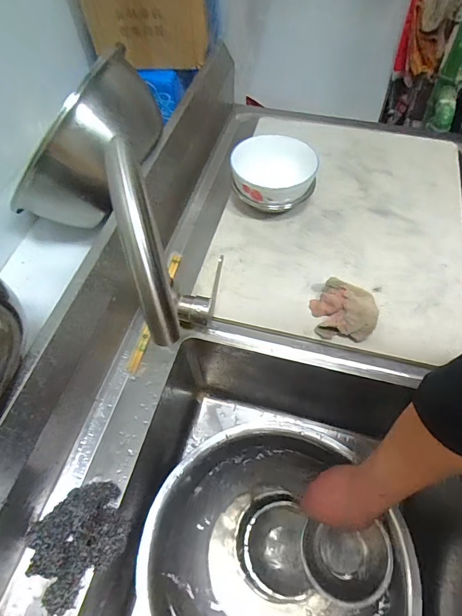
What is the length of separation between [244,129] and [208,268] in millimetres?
434

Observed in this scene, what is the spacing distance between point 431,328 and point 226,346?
301 mm

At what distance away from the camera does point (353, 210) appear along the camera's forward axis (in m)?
0.71

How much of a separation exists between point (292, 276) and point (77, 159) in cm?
37.7

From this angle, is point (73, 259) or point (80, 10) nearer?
point (73, 259)

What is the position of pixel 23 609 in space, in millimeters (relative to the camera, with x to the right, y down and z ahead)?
(-222, 323, 410)

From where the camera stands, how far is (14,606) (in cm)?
41.2

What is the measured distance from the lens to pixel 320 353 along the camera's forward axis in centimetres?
56.1

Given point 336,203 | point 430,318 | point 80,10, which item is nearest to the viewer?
point 430,318

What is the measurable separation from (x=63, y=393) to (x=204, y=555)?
0.38 meters

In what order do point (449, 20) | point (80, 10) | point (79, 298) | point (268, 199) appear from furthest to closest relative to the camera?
point (449, 20) > point (80, 10) > point (268, 199) > point (79, 298)

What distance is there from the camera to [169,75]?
790 millimetres

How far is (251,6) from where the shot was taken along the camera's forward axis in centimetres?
112.7

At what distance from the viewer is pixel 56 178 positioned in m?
0.59

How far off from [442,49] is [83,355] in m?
1.10

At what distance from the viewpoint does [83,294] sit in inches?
18.26

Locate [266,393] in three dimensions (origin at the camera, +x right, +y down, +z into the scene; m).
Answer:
(0.067, 0.158, 0.711)

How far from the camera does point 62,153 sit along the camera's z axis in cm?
56.4

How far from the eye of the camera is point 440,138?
827 millimetres

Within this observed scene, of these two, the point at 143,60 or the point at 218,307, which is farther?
the point at 143,60

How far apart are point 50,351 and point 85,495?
0.17 meters

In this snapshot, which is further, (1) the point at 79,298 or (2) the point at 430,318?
(2) the point at 430,318

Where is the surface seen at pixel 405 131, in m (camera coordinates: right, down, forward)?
(0.380, -0.385, 0.835)
